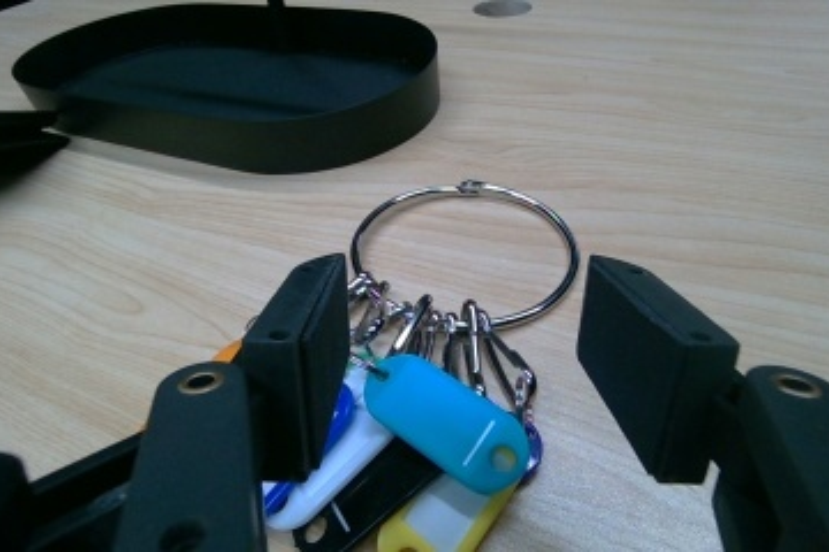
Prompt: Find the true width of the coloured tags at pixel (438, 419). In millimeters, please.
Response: 21mm

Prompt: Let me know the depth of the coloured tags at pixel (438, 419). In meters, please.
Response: 0.129m

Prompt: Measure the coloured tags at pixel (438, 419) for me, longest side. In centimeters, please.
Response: 4.6cm

